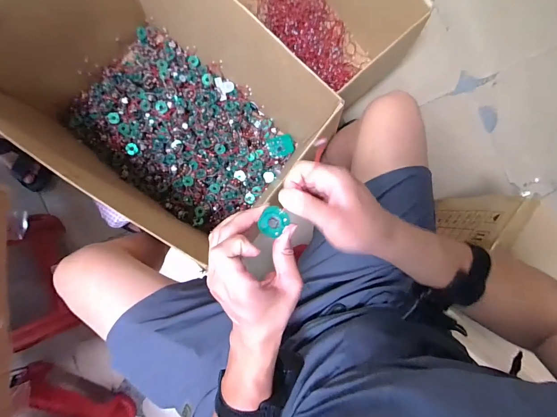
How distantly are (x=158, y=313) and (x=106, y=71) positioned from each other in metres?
0.839

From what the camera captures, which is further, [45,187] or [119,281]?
[45,187]

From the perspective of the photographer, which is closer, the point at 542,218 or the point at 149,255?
the point at 149,255

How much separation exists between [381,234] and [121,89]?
965mm

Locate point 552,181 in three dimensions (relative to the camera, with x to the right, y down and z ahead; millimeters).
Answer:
(1031, -103, 1195)

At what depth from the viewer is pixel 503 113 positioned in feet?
3.951

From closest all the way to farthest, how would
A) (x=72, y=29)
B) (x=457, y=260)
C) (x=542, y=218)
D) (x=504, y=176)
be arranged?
(x=457, y=260) < (x=72, y=29) < (x=542, y=218) < (x=504, y=176)

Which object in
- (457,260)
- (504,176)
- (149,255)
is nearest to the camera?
(457,260)

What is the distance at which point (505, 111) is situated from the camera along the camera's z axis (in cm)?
120.5

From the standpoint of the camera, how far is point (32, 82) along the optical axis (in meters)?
0.785

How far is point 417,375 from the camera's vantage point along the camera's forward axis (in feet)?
0.976

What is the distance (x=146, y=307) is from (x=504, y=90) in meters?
1.465

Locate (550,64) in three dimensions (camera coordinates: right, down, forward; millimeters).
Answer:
(1067, -568, 1249)

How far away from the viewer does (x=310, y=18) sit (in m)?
1.077

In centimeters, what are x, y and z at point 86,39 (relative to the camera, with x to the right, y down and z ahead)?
(-51.9, -45.9, 86.2)

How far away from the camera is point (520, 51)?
1.249m

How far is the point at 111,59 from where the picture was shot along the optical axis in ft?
3.205

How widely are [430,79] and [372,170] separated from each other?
942 mm

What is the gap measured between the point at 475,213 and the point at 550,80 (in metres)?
0.803

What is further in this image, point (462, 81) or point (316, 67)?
point (462, 81)

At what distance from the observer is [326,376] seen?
1.249 feet

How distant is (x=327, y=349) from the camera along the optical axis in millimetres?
411

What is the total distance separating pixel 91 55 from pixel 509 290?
1.098 meters
